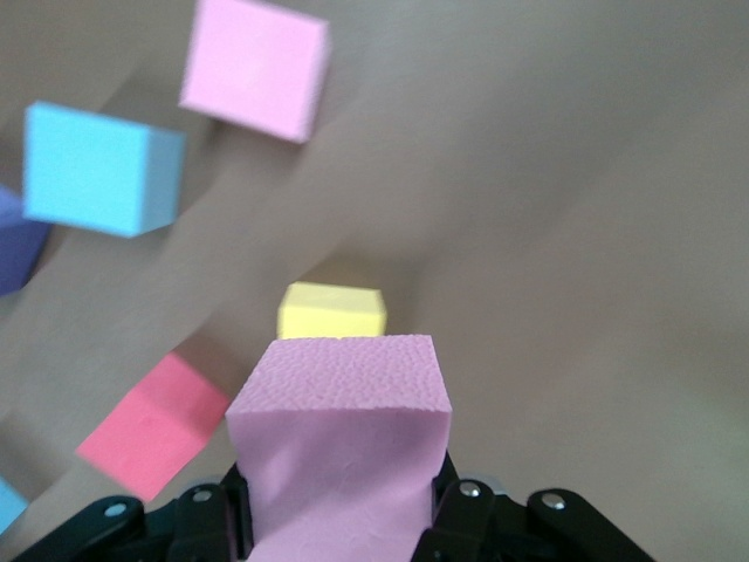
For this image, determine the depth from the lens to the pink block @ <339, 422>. 119 millimeters
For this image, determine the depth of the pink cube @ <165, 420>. 287 millimeters
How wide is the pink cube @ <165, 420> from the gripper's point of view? 57 millimeters
